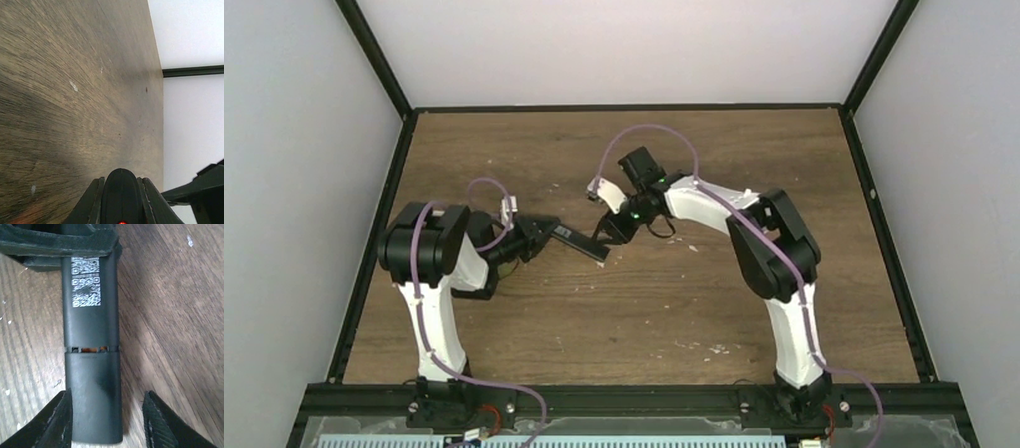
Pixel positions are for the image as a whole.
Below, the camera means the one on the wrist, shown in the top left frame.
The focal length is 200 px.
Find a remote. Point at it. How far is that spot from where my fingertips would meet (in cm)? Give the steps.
Where the fingertips would meet: at (121, 190), depth ~ 9.5 cm
Remote: at (120, 198), depth ~ 7.4 cm
Ahead = object depth - fingertip depth = 7.4 - 9.5 = -2.1 cm
Right of the fingertips ~ 0.0 cm
Down from the fingertips ~ -0.5 cm
Distance = sqrt(ahead**2 + right**2 + down**2) = sqrt((-2.1)**2 + 0.0**2 + (-0.5)**2) = 2.2 cm
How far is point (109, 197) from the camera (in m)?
0.074
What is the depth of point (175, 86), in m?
0.857
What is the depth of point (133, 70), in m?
0.280
